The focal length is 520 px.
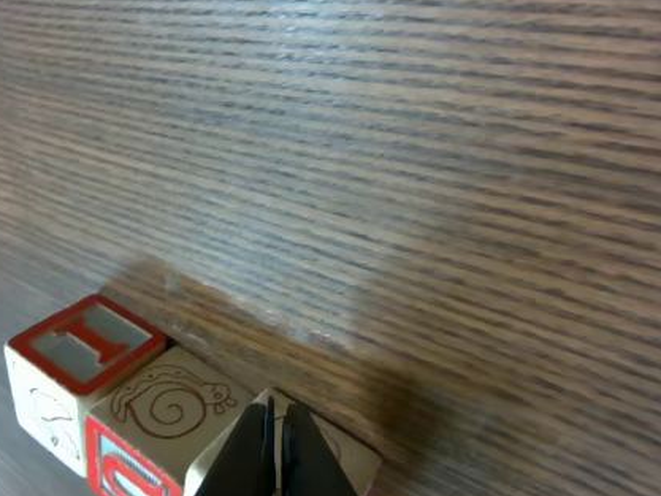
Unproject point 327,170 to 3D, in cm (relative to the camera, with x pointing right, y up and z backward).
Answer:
(-0.1, 1.4, -9.4)

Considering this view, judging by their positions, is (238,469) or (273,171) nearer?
(238,469)

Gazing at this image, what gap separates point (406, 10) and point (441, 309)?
0.050 meters

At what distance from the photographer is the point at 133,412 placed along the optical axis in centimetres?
11.3

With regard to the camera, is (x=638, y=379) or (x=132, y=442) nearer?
(x=638, y=379)

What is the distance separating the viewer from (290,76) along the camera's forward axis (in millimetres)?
90

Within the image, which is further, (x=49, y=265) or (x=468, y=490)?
(x=49, y=265)

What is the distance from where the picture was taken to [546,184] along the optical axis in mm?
78

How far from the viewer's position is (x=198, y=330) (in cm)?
12.8

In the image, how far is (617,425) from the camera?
87 mm

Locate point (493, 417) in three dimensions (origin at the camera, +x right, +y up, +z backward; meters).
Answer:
(0.029, -0.031, -0.097)

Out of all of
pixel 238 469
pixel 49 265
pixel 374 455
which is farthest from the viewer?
pixel 49 265

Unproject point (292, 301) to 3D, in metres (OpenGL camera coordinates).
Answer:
(-0.008, -0.011, -0.110)

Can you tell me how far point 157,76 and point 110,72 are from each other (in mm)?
15

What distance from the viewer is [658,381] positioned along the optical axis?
0.267ft

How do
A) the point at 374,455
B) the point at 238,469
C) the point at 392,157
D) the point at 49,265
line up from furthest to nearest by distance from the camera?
the point at 49,265 → the point at 374,455 → the point at 392,157 → the point at 238,469

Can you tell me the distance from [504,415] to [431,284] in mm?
27

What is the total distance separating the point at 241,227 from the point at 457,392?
5.4cm

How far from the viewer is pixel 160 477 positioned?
0.344 feet

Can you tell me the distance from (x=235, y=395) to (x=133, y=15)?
89 mm

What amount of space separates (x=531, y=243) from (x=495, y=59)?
2.8 cm

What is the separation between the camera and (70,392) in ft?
0.368

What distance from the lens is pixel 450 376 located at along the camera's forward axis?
0.098m
